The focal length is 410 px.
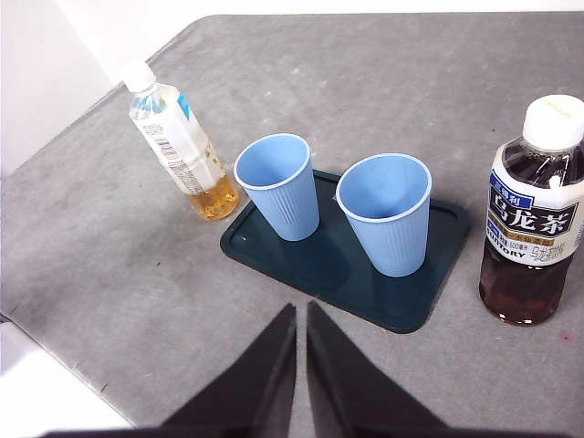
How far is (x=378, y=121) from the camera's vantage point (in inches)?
23.29

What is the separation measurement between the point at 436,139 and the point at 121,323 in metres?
0.45

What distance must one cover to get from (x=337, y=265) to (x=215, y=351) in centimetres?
15.6

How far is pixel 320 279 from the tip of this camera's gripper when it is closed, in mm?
325

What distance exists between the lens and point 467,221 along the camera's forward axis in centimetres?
44.3

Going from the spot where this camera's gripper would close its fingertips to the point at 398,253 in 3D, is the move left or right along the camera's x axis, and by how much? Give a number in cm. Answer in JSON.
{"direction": "right", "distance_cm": 9.1}

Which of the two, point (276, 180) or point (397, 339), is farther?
point (276, 180)

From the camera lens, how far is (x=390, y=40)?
71.6 centimetres

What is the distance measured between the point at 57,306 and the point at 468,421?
0.49 m

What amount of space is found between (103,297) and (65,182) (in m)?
0.30

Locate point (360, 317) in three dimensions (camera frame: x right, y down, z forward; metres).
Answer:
(0.061, 0.098, 0.407)

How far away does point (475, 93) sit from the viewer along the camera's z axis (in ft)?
1.89

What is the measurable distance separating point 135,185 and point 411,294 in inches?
18.24

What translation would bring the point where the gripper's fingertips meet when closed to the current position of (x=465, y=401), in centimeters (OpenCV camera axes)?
(13.5, 12.1, 21.5)

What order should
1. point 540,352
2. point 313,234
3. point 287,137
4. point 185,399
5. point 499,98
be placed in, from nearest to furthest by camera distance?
point 540,352, point 185,399, point 287,137, point 313,234, point 499,98

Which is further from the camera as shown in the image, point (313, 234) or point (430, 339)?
point (313, 234)

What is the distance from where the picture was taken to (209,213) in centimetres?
54.5

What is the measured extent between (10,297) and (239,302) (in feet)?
1.15

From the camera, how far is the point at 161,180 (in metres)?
0.64

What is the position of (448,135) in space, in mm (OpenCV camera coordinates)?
(194, -107, 538)

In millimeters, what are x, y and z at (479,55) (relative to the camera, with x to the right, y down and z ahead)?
(272, -246, 626)

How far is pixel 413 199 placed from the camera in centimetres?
39.4

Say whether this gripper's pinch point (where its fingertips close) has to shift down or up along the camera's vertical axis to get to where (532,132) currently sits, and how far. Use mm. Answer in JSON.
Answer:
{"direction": "up", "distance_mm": 79}

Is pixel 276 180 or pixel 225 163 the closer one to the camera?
pixel 276 180

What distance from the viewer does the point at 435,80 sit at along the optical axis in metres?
0.61

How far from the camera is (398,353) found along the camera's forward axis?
1.238 feet

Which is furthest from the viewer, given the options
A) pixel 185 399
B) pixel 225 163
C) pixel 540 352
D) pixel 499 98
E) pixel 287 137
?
pixel 225 163
